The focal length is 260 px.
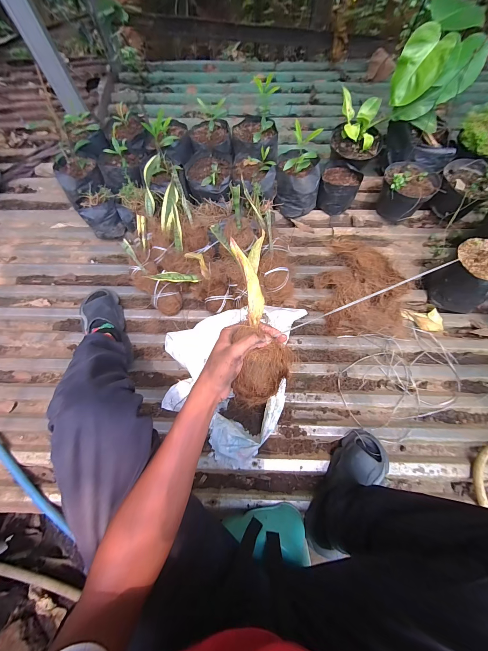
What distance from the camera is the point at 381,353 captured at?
2.529ft

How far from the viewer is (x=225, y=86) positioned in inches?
47.48

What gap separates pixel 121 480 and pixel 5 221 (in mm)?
1141

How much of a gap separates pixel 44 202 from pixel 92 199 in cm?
35.6

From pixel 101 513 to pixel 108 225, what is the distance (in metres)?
0.831

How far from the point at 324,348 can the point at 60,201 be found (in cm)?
113.2

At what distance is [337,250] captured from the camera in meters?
0.880

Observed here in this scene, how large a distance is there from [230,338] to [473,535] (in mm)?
367

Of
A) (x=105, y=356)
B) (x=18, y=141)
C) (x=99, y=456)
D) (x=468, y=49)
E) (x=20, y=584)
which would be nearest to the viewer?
(x=99, y=456)

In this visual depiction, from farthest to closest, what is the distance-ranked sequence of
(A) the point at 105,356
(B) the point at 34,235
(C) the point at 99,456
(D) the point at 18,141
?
(D) the point at 18,141, (B) the point at 34,235, (A) the point at 105,356, (C) the point at 99,456

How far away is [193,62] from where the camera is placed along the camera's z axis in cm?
126.4

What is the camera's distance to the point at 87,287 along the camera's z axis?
0.849 m

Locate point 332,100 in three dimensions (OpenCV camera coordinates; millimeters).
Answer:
(392, -995, 1166)

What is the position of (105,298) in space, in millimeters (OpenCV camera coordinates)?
(-421, -82, 799)

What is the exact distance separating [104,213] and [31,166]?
0.527m

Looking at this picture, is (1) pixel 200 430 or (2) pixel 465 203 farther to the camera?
(2) pixel 465 203

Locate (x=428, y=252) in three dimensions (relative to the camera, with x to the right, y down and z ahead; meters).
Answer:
(0.617, -0.245, 0.882)

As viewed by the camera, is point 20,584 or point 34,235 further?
point 34,235

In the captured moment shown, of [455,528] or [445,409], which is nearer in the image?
[455,528]

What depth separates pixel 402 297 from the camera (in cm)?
76.9

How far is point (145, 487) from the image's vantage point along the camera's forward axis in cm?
31.5

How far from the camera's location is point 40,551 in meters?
0.686

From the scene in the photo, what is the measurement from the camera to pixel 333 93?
3.858 ft
